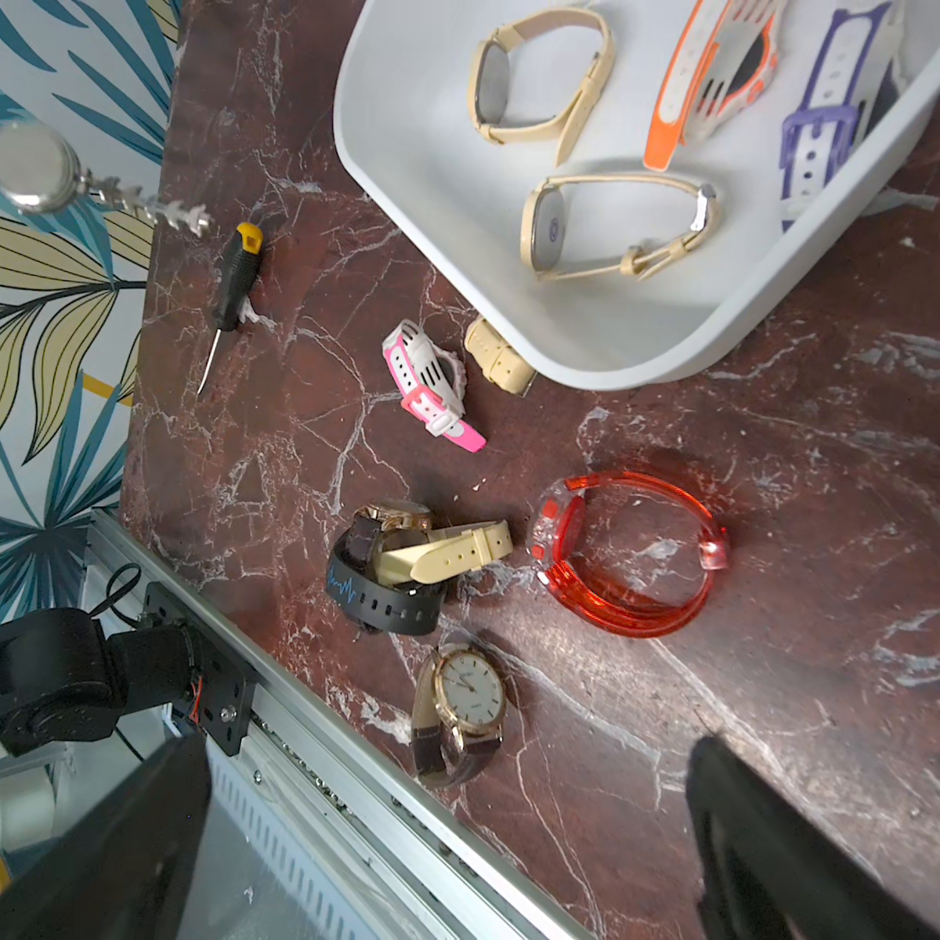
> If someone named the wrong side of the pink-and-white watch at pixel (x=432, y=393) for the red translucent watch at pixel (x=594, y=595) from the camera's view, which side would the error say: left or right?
left
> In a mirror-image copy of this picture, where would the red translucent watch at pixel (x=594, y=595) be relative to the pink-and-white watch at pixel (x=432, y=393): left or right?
left
